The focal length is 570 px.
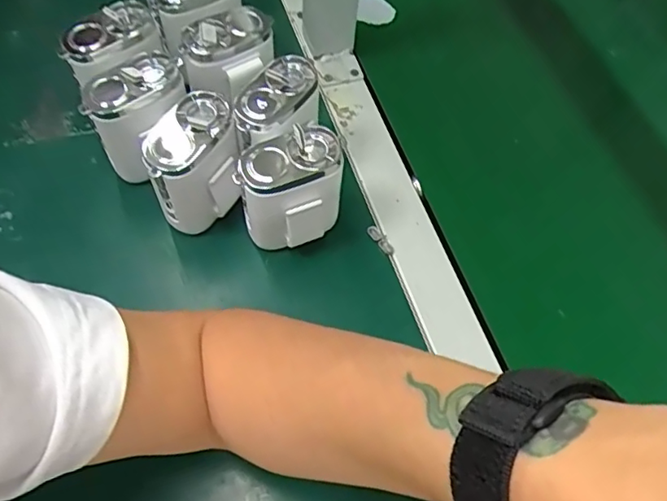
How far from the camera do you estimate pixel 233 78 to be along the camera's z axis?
433 mm

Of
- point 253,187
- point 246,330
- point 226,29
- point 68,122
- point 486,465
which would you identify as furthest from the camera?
point 68,122

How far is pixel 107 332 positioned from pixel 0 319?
1.58 inches

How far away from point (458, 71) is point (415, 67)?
0.132ft

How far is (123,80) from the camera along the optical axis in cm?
38.9

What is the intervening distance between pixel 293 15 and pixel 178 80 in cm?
18.9

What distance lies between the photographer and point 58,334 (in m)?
0.225

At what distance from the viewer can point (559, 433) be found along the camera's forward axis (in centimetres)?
16.8

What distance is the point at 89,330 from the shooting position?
0.774 ft

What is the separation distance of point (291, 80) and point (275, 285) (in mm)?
152

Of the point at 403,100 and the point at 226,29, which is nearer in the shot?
the point at 226,29

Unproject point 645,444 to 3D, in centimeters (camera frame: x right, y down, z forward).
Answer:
(8.4, 5.2, 15.4)

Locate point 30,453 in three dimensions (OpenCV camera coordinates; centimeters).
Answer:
(-11.5, 7.7, 21.6)

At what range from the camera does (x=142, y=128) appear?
38.3cm

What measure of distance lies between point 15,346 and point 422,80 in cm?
42.1

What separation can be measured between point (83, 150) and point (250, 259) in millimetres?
159

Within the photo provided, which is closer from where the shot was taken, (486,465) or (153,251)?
(486,465)

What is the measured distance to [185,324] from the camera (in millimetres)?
291

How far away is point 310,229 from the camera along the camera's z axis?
39.8 cm

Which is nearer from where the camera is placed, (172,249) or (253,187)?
(253,187)

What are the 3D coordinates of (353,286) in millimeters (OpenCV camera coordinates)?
(16, 29, 459)

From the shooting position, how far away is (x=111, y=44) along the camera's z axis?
0.396 meters

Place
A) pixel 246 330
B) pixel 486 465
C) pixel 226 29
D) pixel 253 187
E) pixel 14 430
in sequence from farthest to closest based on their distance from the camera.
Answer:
pixel 226 29, pixel 253 187, pixel 246 330, pixel 14 430, pixel 486 465
